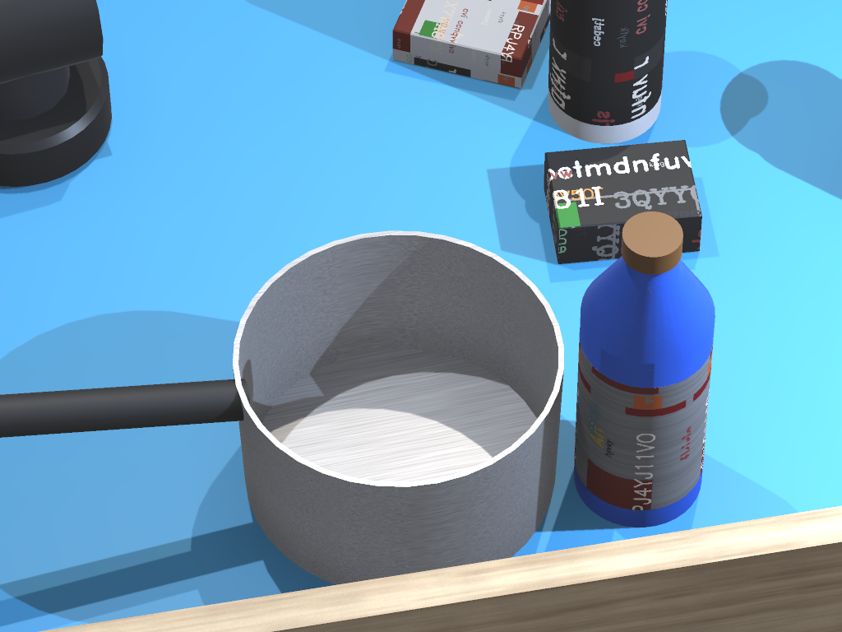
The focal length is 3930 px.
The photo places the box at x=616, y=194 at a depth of 2.17 m.
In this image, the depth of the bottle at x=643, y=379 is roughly 1.96 m.
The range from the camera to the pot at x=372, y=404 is 2.11 m.
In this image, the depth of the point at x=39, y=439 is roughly 2.10 m.
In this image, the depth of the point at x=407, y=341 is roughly 2.13 m.
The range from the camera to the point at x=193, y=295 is 2.16 m.
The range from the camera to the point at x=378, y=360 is 2.13 m.
